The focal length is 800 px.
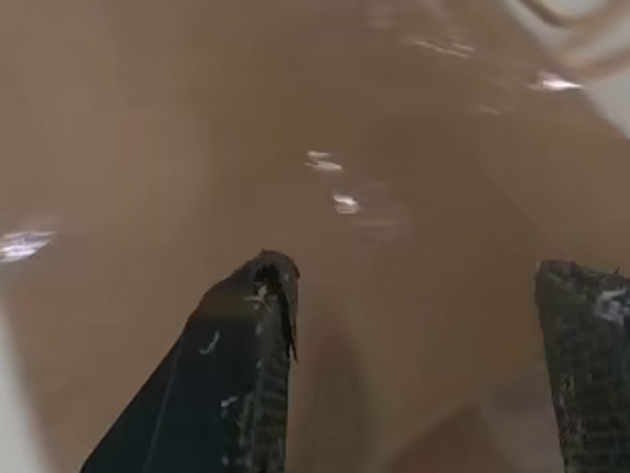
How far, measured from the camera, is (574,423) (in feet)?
0.284

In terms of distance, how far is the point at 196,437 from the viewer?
0.067 m

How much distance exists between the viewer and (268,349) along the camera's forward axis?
0.256 ft

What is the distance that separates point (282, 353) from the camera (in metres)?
0.084

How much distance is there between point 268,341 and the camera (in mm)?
79

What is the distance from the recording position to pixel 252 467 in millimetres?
69

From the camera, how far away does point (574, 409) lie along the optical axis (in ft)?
0.282

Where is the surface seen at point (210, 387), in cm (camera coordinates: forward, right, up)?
(7.1, -0.9, -1.3)

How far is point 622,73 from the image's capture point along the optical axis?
0.611ft

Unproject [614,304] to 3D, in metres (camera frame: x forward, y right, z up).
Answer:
(0.078, 0.030, -0.007)

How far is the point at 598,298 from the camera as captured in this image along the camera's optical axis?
8.1 centimetres
